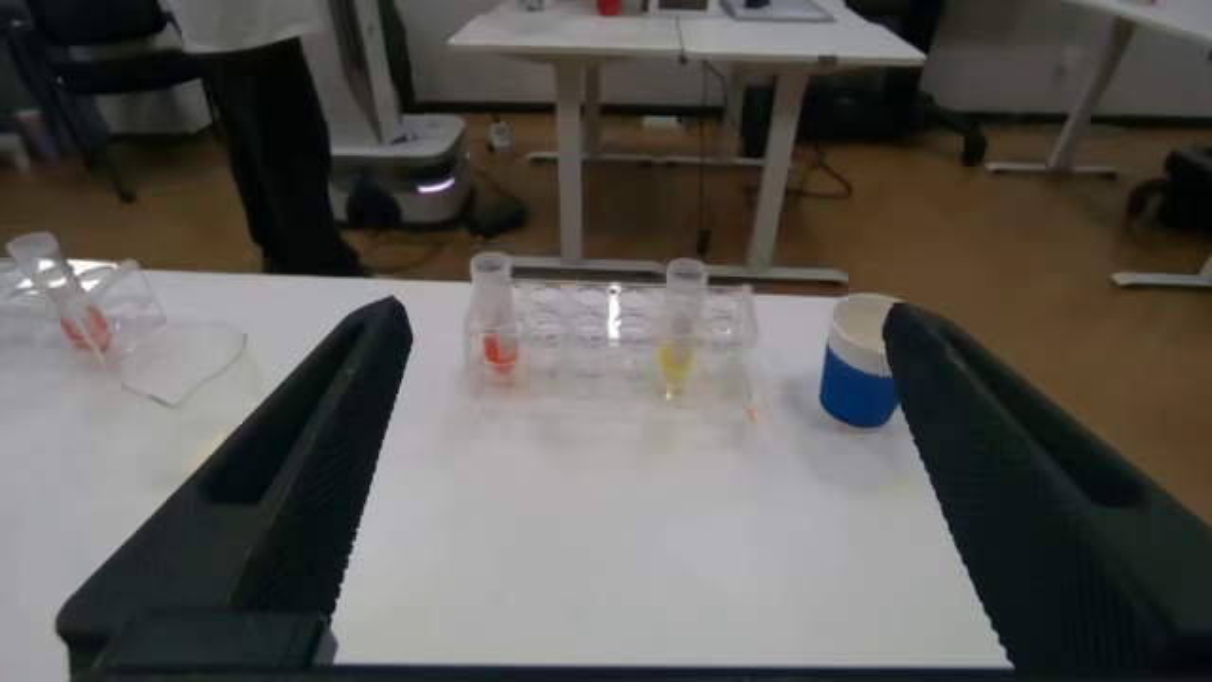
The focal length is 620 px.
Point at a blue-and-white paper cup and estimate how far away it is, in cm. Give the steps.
Pixel: (856, 381)
Opposite edges: (858, 427), (860, 294)
Apparent size = sqrt((860 - 858)**2 + (427 - 294)**2) = 133 px
Physical size ~ 10.6 cm
Distance from the camera = focal length * physical size / apparent size = 620 * 10.6 / 133 = 49.4 cm
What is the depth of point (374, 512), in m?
0.441
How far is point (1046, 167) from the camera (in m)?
2.654
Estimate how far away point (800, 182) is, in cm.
261.3
